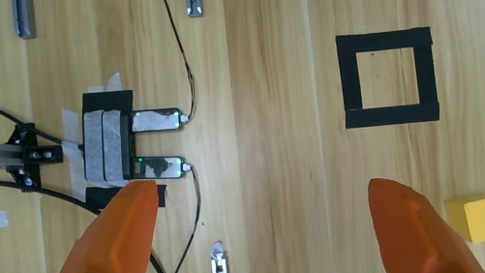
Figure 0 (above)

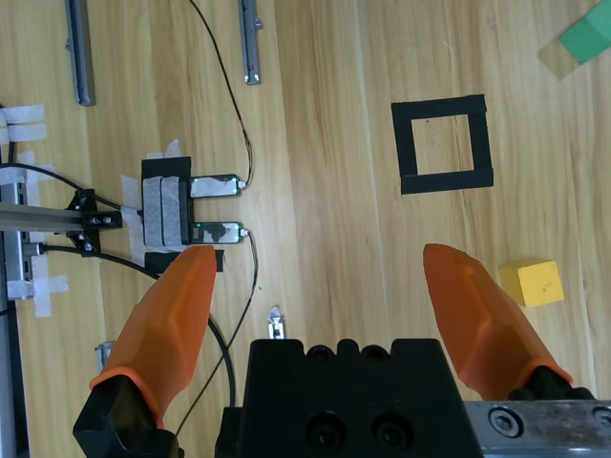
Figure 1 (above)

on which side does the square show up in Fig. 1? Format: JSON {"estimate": "right"}
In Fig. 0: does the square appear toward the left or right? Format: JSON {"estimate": "right"}
